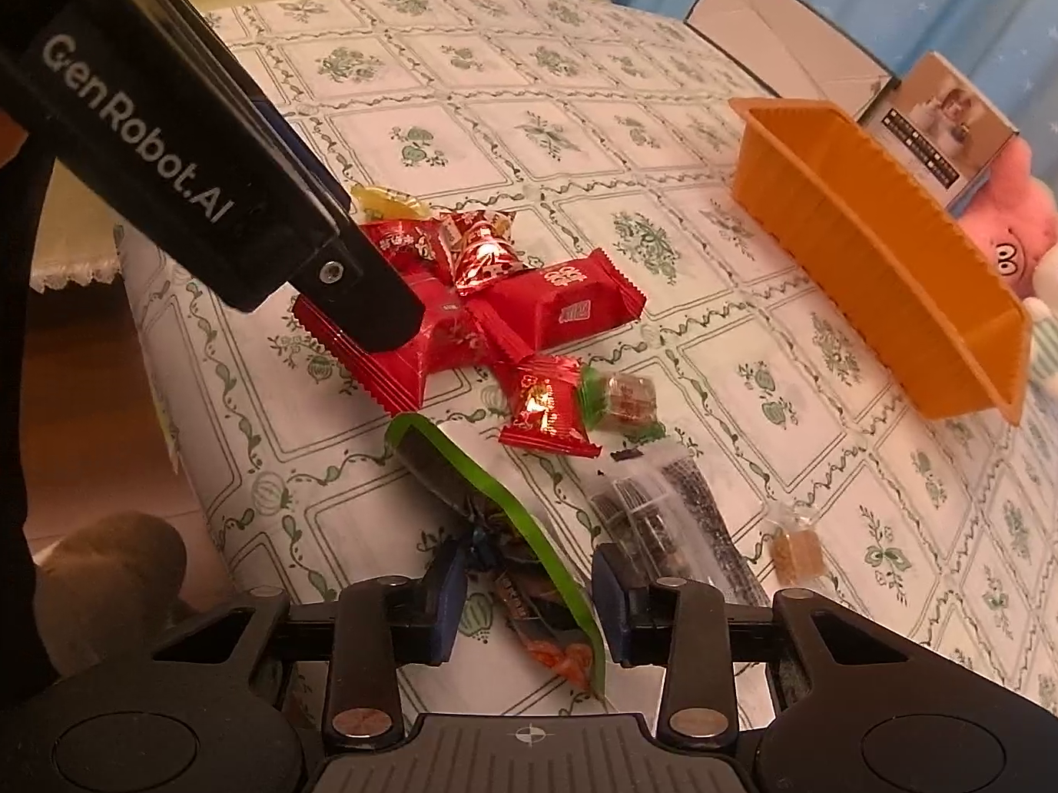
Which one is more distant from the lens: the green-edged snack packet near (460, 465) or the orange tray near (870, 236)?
The orange tray.
